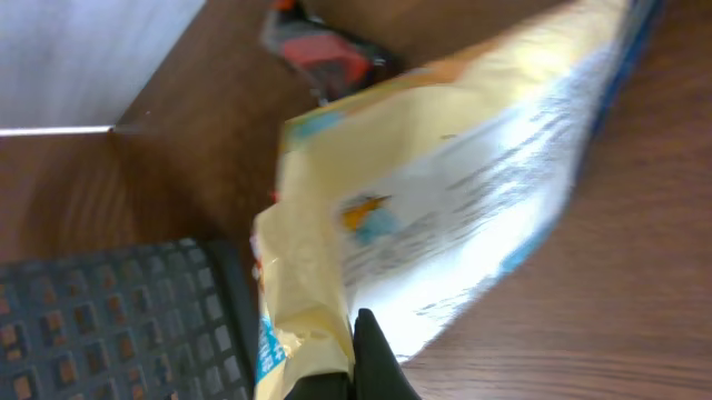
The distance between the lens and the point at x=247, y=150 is 39.8 cm.
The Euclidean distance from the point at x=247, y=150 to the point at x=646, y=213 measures 35.0 cm.
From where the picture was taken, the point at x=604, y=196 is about 18.3 cm away.
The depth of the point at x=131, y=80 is 55.0 cm.
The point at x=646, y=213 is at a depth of 17.3 cm.
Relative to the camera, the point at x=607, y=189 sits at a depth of 18.2 cm.
